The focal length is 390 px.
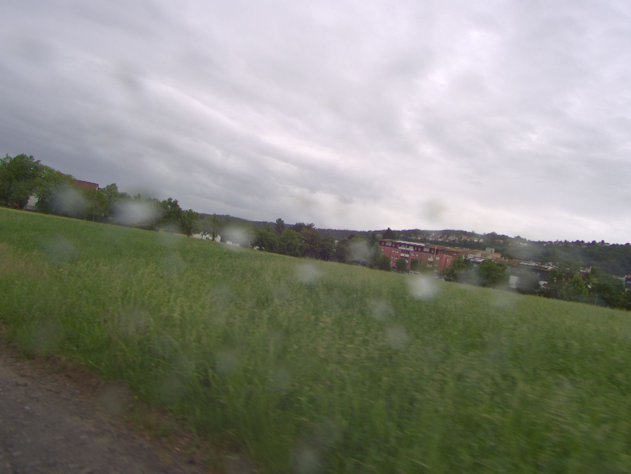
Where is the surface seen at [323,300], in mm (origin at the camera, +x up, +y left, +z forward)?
(-1206, -171, 7711)

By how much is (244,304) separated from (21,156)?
302 ft

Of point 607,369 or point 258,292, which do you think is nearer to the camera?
point 607,369

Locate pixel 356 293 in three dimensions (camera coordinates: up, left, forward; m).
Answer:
(-1.44, -1.09, 10.26)

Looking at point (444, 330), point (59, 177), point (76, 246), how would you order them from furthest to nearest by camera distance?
1. point (59, 177)
2. point (76, 246)
3. point (444, 330)

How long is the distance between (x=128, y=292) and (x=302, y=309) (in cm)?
281

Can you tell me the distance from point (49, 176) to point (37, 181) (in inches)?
85.5

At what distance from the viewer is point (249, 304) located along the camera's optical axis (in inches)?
272

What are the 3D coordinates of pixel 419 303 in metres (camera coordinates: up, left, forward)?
(-1.52, -2.47, 9.08)

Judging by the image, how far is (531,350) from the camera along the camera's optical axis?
5.88m

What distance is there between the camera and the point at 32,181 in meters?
79.0

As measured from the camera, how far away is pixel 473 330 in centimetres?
577

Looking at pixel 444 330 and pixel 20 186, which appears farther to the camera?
pixel 20 186

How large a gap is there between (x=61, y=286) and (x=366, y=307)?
5.45 meters

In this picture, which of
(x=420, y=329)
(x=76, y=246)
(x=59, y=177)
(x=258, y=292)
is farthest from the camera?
(x=59, y=177)

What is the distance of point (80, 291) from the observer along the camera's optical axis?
5542 millimetres

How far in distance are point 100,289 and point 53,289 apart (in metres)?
0.59

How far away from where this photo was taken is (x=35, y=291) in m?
5.88

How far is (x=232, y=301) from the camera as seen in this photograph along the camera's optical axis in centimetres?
725

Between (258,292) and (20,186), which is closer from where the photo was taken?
(258,292)

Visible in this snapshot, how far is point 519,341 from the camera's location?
5402 millimetres

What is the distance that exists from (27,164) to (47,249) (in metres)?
84.8

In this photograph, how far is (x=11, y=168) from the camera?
77.7m
